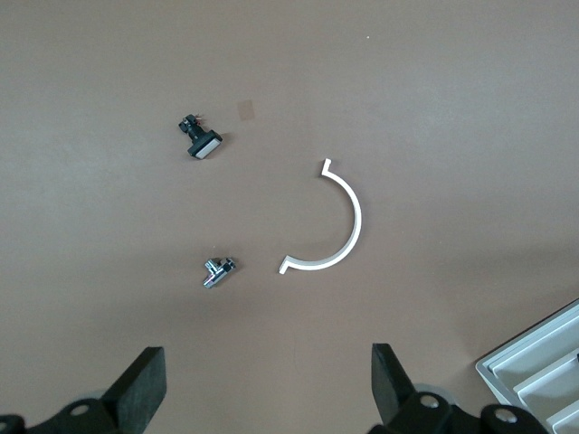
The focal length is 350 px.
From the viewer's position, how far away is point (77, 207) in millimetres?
570

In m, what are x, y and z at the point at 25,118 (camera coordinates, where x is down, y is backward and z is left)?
(-0.163, -0.554, 0.425)

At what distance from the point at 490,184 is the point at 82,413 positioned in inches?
23.27

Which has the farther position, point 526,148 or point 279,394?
point 279,394

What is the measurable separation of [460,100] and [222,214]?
1.343ft

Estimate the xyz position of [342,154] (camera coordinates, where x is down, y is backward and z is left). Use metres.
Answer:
(-0.104, -0.547, -0.078)

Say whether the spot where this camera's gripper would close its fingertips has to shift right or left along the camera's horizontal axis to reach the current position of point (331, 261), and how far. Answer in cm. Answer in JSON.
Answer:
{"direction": "right", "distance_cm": 7.1}

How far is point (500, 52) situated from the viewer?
52.2 cm

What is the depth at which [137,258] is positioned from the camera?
0.577 metres

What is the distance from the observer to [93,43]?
537 mm

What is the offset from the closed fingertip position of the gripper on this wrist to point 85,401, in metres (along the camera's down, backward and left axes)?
(-0.006, 0.056, 0.054)

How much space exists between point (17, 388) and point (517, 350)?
0.846m

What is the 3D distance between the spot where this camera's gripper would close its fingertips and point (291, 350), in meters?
0.453

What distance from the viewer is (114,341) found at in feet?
1.954

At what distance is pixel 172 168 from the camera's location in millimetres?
558

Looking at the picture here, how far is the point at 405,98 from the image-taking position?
534mm

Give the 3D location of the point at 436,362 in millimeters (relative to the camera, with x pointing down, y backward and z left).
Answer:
(237, -585, -242)

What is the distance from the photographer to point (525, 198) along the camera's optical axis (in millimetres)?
547

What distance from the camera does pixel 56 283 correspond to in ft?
1.922

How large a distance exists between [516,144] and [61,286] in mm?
771

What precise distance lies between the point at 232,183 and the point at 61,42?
34.3 cm

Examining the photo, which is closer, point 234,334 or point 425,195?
point 425,195

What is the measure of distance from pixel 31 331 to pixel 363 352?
56.8 centimetres

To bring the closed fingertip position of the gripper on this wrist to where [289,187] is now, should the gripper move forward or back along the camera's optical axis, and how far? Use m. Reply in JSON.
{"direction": "forward", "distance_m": 0.392}

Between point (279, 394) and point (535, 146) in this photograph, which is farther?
point (279, 394)
